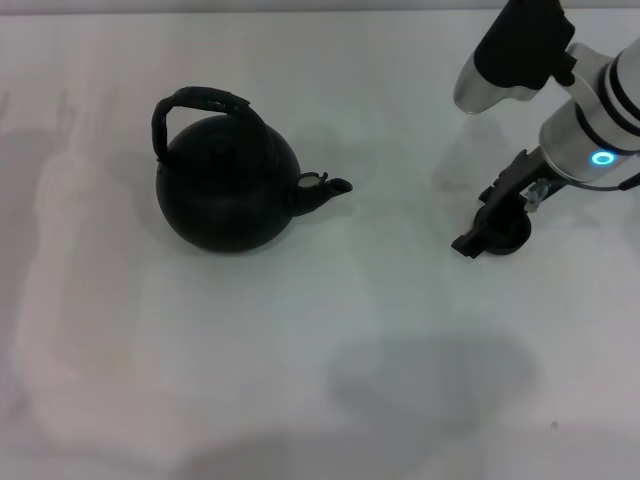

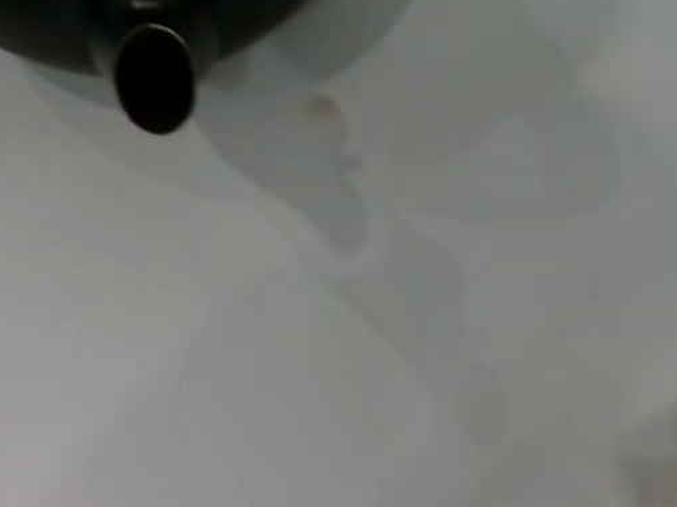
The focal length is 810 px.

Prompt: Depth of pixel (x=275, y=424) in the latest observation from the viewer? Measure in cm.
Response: Approx. 19.8 centimeters.

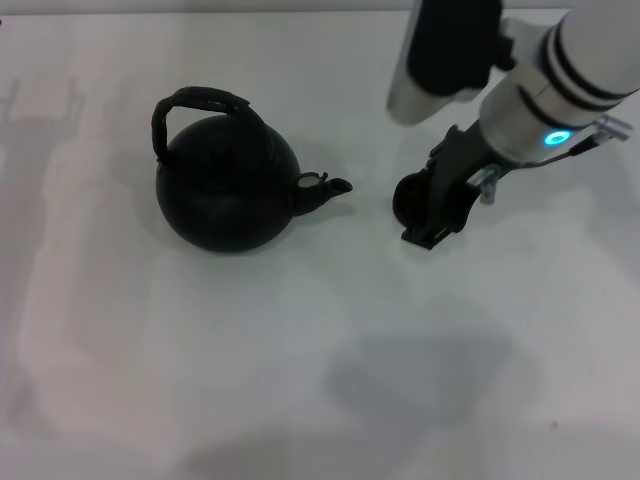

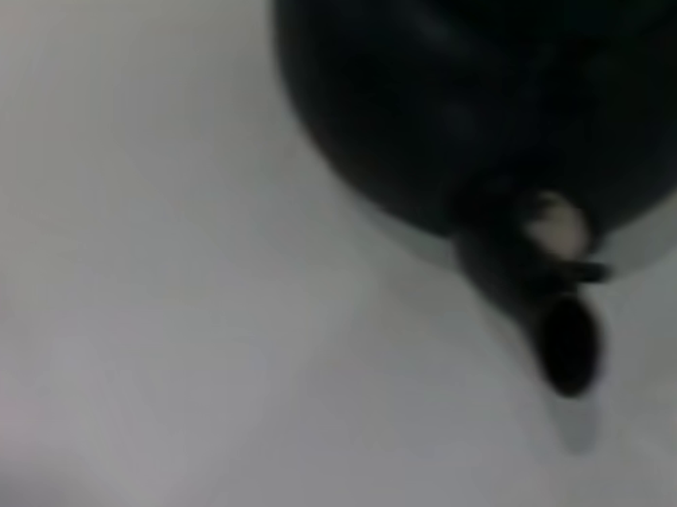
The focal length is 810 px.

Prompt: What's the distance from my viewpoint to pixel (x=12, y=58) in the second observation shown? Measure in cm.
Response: Approx. 22.9 centimeters.

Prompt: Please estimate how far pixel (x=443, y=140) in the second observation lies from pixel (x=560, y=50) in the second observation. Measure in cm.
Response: Approx. 4.2 centimeters.

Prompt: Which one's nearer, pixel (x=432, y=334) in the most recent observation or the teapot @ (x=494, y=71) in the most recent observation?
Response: The teapot @ (x=494, y=71) in the most recent observation.

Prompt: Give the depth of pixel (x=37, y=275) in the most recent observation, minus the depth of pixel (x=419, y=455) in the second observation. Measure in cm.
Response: 3.9 centimeters.

